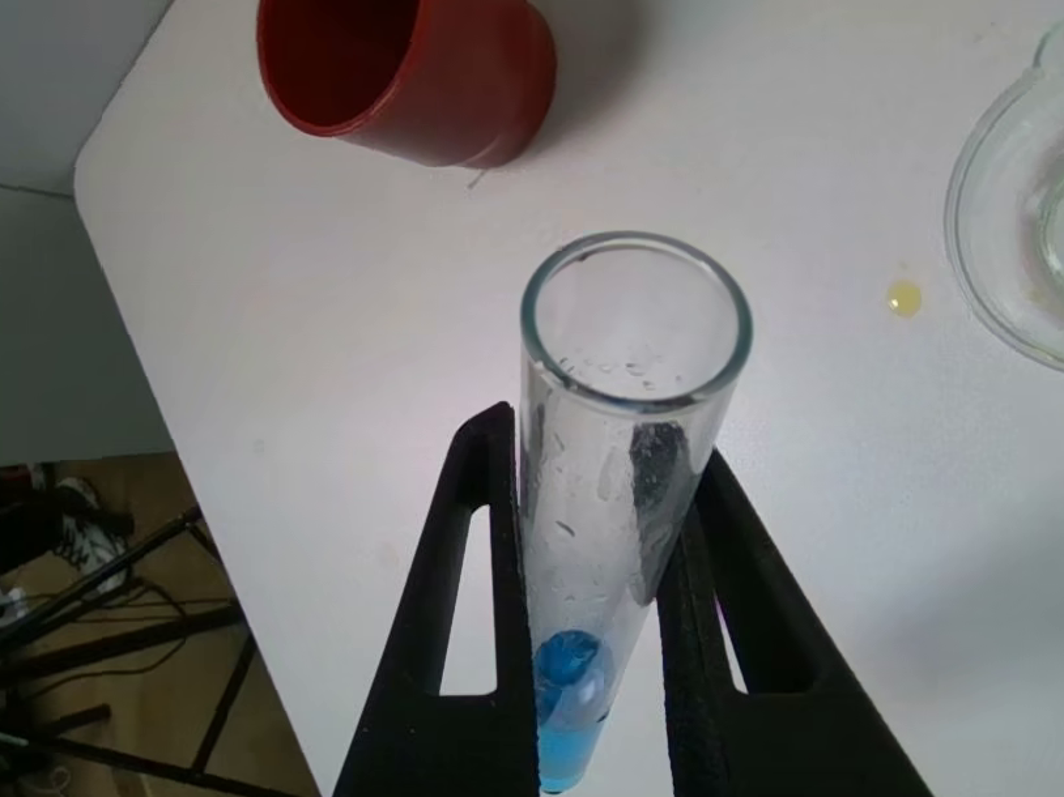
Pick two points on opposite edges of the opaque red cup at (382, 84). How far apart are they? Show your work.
Real span ≈ 11.3 cm
Opposite edges: (263, 84), (556, 84)
Span in the image = 556 - 263 = 293 px
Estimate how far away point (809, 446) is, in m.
0.295
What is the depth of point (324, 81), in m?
0.324
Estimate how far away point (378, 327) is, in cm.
40.6
